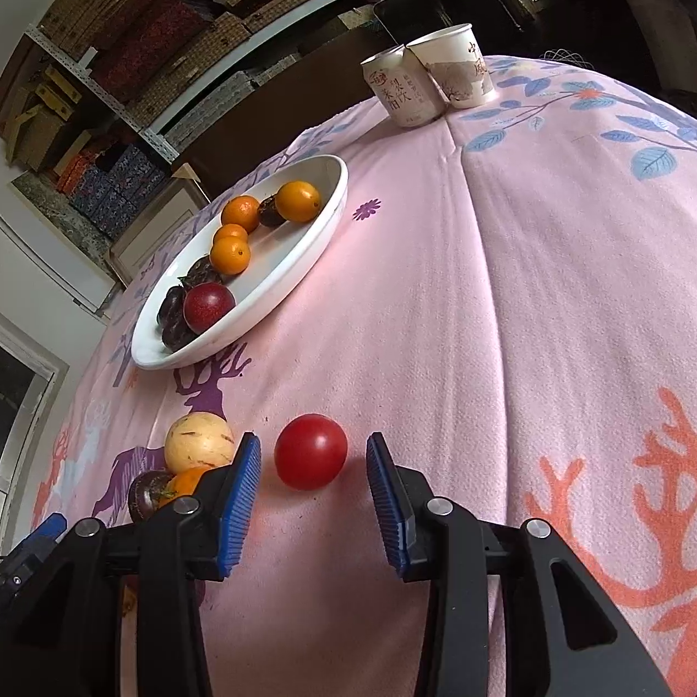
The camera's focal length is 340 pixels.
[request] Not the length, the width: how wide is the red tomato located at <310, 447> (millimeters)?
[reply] about 27 millimetres
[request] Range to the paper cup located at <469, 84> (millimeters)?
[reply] about 220 millimetres
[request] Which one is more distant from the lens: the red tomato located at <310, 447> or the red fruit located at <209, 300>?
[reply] the red fruit
